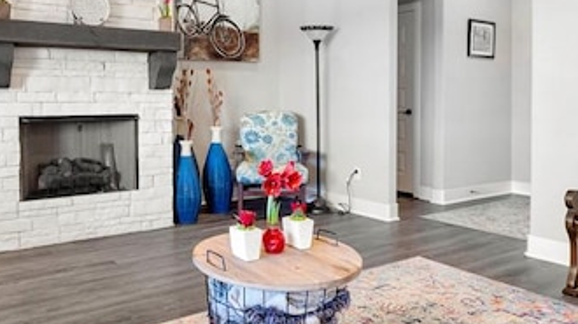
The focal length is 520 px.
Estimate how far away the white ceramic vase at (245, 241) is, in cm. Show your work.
Endpoints: (245, 227), (245, 261)
Actual size: about 13.0 cm
Size in the image = 261 - 227 = 34 px
Depth = focal length * actual size / size in the image = 520 * 13.0 / 34 = 198.8 cm
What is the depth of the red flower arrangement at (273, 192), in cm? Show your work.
Endpoints: (269, 159), (269, 226)
Actual size: about 27.0 cm
Size in the image = 226 - 159 = 67 px
Depth = focal length * actual size / size in the image = 520 * 27.0 / 67 = 209.6 cm
